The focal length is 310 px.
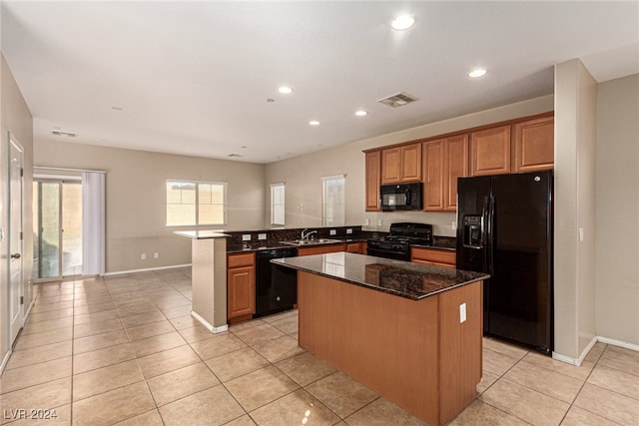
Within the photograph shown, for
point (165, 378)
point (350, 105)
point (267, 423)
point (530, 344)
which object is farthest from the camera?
point (350, 105)

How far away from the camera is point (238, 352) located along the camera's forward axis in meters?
2.97

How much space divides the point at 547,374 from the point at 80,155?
789 cm

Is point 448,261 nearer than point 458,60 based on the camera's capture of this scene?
No

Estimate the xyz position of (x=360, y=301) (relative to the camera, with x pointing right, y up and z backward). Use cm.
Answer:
(32, -69, -239)

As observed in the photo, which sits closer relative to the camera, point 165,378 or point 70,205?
point 165,378

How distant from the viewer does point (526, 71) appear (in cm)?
295

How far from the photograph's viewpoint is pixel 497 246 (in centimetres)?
319

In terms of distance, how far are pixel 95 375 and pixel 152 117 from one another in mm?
3292

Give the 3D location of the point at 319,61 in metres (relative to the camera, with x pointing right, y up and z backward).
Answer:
(0.00, 1.34, -2.74)

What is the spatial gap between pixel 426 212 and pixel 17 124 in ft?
17.1

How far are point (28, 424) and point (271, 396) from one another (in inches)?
60.6

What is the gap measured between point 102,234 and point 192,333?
165 inches

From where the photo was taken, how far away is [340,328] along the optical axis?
2.57 metres

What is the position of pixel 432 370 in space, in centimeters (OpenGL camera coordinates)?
(69, -96, -189)

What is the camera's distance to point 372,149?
17.1 ft

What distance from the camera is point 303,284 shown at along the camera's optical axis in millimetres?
2951

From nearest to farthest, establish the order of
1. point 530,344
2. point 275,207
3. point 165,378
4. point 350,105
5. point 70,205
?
point 165,378 → point 530,344 → point 350,105 → point 70,205 → point 275,207

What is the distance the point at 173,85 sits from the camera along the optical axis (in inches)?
128

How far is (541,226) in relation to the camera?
289 cm

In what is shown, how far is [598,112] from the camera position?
320cm

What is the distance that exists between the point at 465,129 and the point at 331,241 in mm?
2446

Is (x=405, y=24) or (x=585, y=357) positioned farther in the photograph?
(x=585, y=357)
